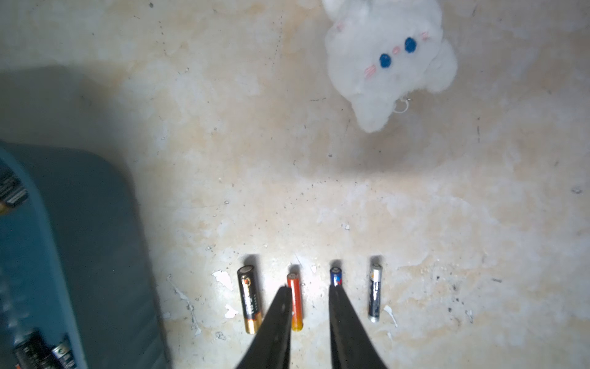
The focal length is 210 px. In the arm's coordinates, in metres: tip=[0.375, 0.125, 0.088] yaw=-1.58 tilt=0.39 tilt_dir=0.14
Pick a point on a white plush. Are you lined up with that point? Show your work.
White plush: at (371, 29)
Spot straight below the gripper: (311, 240)
Offset right in the picture ≈ 0.032 m
Offset up in the picture ≈ 0.127 m
Picture right, in the arm's axes = (cos(yaw), sin(yaw)) = (cos(-1.58), sin(-1.58)) = (-0.009, -1.000)
Picture up, in the arm's axes = (-sin(yaw), cos(yaw)) = (1.000, -0.009)
Move = offset right * picture right + offset up * picture up = 0.032 * (-0.009, -1.000) + 0.127 * (1.000, -0.009) = (0.127, -0.033) m
Goal = tip + move = (0.375, 0.125) + (0.127, -0.033) = (0.502, 0.092) m
Distance to move = sqrt(0.127^2 + (-0.033)^2) = 0.131 m
Lined up (within 0.02 m)? 0.131 >= 0.02, so no
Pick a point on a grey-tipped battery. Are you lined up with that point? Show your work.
Grey-tipped battery: at (375, 268)
Spot straight below the gripper: (311, 240)
Offset right in the picture ≈ 0.050 m
Offset up in the picture ≈ -0.018 m
Picture right, in the arm's axes = (cos(yaw), sin(yaw)) = (cos(-1.58), sin(-1.58)) = (-0.009, -1.000)
Picture up, in the arm's axes = (-sin(yaw), cos(yaw)) = (1.000, -0.009)
Move = offset right * picture right + offset up * picture up = 0.050 * (-0.009, -1.000) + (-0.018) * (1.000, -0.009) = (-0.018, -0.050) m
Goal = tip + move = (0.375, 0.125) + (-0.018, -0.050) = (0.357, 0.075) m
Distance to move = sqrt((-0.018)^2 + (-0.050)^2) = 0.053 m
Lined up (within 0.02 m)? 0.053 >= 0.02, so no
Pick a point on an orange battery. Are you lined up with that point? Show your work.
Orange battery: at (292, 277)
Spot straight below the gripper: (311, 240)
Offset right in the picture ≈ -0.016 m
Offset up in the picture ≈ -0.026 m
Picture right, in the arm's axes = (cos(yaw), sin(yaw)) = (cos(-1.58), sin(-1.58)) = (-0.009, -1.000)
Picture up, in the arm's axes = (-sin(yaw), cos(yaw)) = (1.000, -0.009)
Move = offset right * picture right + offset up * picture up = -0.016 * (-0.009, -1.000) + (-0.026) * (1.000, -0.009) = (-0.026, 0.016) m
Goal = tip + move = (0.375, 0.125) + (-0.026, 0.016) = (0.349, 0.141) m
Distance to move = sqrt((-0.026)^2 + 0.016^2) = 0.031 m
Lined up (within 0.02 m)? 0.031 >= 0.02, so no
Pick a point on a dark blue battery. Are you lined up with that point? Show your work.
Dark blue battery: at (335, 272)
Spot straight below the gripper: (311, 240)
Offset right in the picture ≈ 0.018 m
Offset up in the picture ≈ -0.021 m
Picture right, in the arm's axes = (cos(yaw), sin(yaw)) = (cos(-1.58), sin(-1.58)) = (-0.009, -1.000)
Picture up, in the arm's axes = (-sin(yaw), cos(yaw)) = (1.000, -0.009)
Move = offset right * picture right + offset up * picture up = 0.018 * (-0.009, -1.000) + (-0.021) * (1.000, -0.009) = (-0.021, -0.018) m
Goal = tip + move = (0.375, 0.125) + (-0.021, -0.018) = (0.354, 0.107) m
Distance to move = sqrt((-0.021)^2 + (-0.018)^2) = 0.028 m
Lined up (within 0.02 m)? 0.028 >= 0.02, so no
